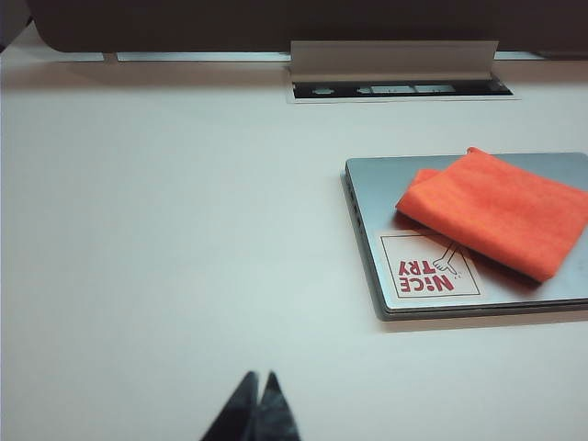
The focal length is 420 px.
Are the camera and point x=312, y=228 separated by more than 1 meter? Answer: no
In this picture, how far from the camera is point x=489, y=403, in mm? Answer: 330 millimeters
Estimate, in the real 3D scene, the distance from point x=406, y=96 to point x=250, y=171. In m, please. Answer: 0.327 meters
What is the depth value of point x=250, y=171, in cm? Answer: 53.4 centimeters
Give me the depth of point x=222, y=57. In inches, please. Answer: 30.6 inches
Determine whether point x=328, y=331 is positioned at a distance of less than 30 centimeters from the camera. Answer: no
